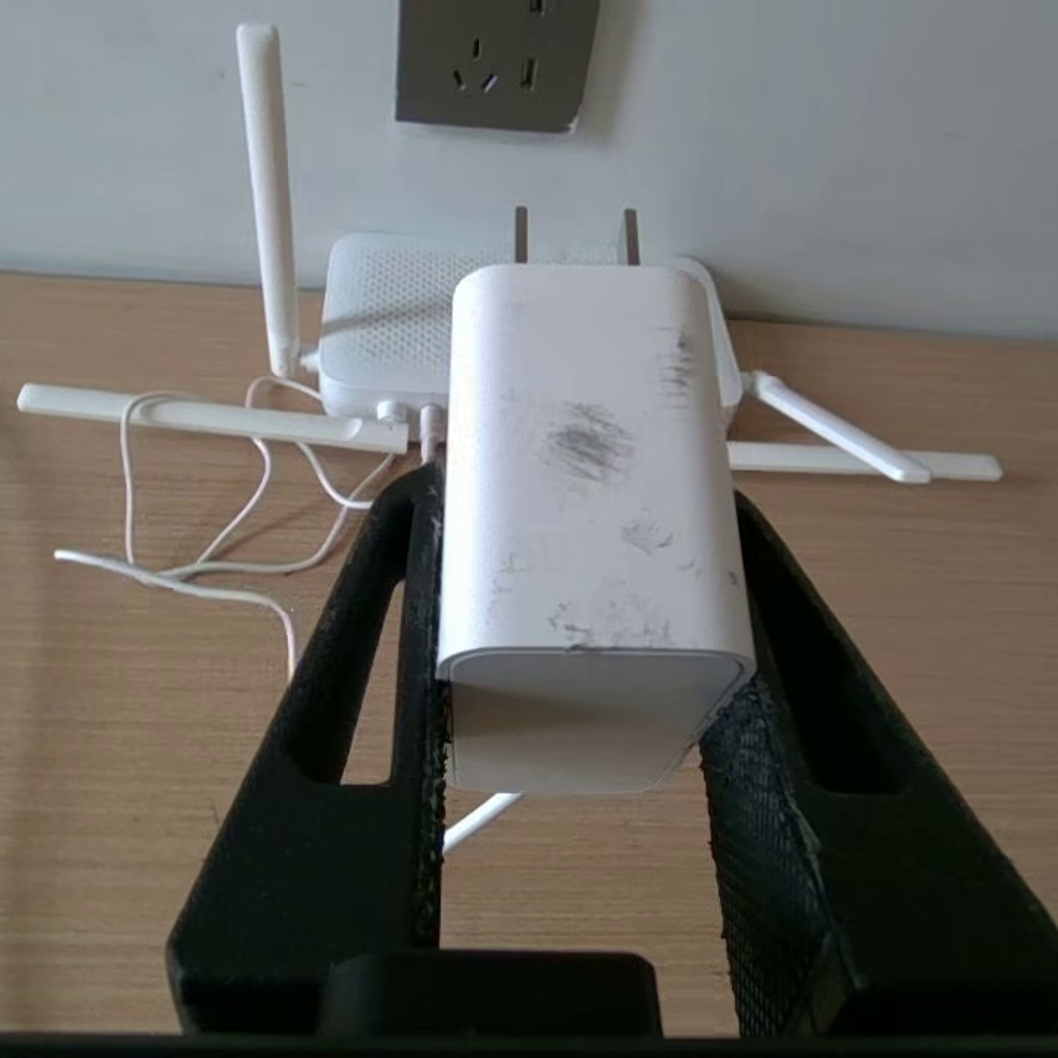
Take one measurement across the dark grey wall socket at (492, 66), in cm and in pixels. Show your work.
Actual size: about 8.7 cm
Edge pixels: (397, 66), (589, 66)
Apparent size = 589 - 397 = 192 px
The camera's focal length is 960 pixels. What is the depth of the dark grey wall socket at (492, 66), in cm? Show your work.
Depth = focal length * actual size / apparent size = 960 * 8.7 / 192 = 43.5 cm
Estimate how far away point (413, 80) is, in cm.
43.6
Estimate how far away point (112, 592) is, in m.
0.404
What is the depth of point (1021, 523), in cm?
45.1
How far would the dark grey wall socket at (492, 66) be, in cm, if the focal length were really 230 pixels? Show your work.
Depth = focal length * actual size / apparent size = 230 * 8.7 / 192 = 10.4 cm
